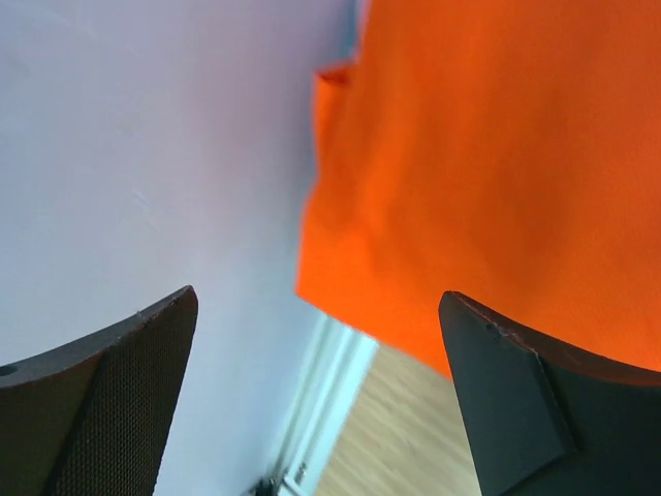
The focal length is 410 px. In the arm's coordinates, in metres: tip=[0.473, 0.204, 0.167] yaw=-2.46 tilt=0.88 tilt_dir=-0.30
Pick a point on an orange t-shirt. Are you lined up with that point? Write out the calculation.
Orange t-shirt: pixel (490, 129)
Spot straight below the gripper: (405, 262)
Offset right in the image ≈ 0.039 m
Offset up in the image ≈ 0.065 m
Image right, in the arm's axes = (cos(yaw), sin(yaw)) = (cos(-2.46), sin(-2.46)) = (-0.777, -0.630)
Image up, in the arm's axes = (-sin(yaw), cos(yaw)) = (0.630, -0.777)
Move = offset right · image right + offset up · image up = 0.039 · (-0.777, -0.630) + 0.065 · (0.630, -0.777) = (0.011, -0.075) m
New position = tip + move = (0.473, 0.204) + (0.011, -0.075) = (0.484, 0.129) m
Length of the move = √(0.011² + (-0.075)²) = 0.076 m
Lined up (within 0.02 m)? 0.076 ≥ 0.02, so no
